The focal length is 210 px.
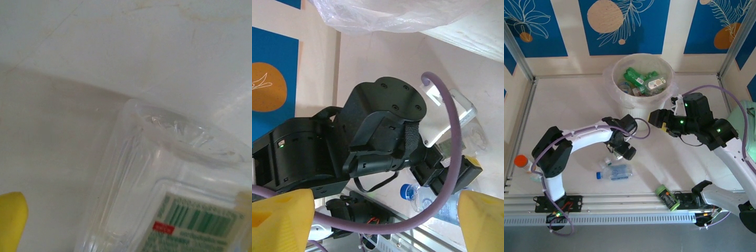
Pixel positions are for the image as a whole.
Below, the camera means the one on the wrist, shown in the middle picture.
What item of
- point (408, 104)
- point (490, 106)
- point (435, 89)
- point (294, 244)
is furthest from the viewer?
point (490, 106)

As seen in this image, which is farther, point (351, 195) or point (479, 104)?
point (351, 195)

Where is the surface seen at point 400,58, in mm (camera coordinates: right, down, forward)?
(56, -169, 511)

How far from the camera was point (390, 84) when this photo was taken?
195 millimetres

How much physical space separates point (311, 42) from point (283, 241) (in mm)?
818

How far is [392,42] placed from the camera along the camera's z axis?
21.08 inches

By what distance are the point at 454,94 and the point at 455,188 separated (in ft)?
0.42

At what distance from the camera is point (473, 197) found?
0.08 meters

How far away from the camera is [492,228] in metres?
0.07

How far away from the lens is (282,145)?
19.6 centimetres

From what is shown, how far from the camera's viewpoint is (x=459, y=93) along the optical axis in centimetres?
25.0

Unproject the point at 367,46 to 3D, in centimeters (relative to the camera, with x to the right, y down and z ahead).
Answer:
(-3.1, -24.1, 62.6)

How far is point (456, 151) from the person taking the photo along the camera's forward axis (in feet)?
0.50

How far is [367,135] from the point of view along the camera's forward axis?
7.42 inches

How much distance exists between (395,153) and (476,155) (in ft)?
0.65

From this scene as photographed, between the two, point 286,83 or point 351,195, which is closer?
point 351,195

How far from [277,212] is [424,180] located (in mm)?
241
